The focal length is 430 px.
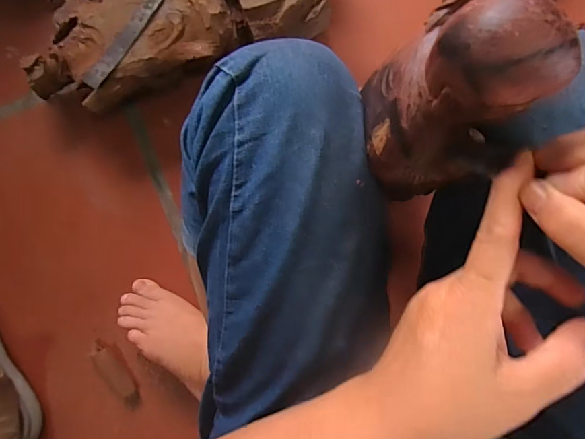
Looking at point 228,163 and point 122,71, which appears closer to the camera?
point 228,163

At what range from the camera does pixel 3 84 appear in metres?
0.831

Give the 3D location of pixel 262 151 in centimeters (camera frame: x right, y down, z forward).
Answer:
(-1.9, -4.2, 26.8)

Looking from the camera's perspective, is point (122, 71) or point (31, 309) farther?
point (31, 309)

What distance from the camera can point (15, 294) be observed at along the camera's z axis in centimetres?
55.8

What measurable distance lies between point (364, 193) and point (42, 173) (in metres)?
0.479

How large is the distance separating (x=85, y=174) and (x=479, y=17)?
1.762ft

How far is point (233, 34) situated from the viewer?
0.512 m

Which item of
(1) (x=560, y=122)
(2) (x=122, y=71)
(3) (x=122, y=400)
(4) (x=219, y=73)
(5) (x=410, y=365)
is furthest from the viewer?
(3) (x=122, y=400)

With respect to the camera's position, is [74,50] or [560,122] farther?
[74,50]

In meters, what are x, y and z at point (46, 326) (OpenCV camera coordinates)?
(-0.322, 0.139, 0.567)

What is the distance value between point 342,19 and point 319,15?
9.3cm

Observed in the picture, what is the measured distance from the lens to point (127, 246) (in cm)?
58.2

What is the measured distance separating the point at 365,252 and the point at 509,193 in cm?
11.6

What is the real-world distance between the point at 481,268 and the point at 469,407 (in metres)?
0.064

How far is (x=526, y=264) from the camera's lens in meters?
0.241

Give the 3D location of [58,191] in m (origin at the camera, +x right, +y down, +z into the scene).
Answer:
(-0.312, -0.038, 0.573)

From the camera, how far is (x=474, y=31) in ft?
0.580

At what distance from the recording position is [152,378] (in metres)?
0.569

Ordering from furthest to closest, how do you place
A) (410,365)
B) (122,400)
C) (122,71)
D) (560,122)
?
(122,400) → (122,71) → (560,122) → (410,365)

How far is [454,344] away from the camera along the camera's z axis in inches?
8.24

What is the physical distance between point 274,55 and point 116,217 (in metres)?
0.395

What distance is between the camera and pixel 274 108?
0.864 ft
